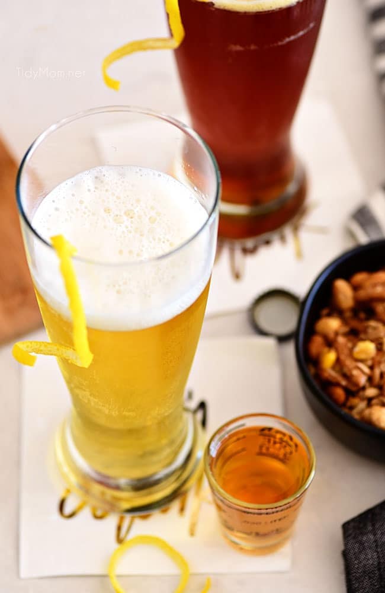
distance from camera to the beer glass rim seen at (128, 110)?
0.527 m
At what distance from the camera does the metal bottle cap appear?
0.654 m
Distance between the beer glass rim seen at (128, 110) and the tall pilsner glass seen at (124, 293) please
0.086 m
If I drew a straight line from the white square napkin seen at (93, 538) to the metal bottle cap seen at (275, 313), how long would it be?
0.154 m
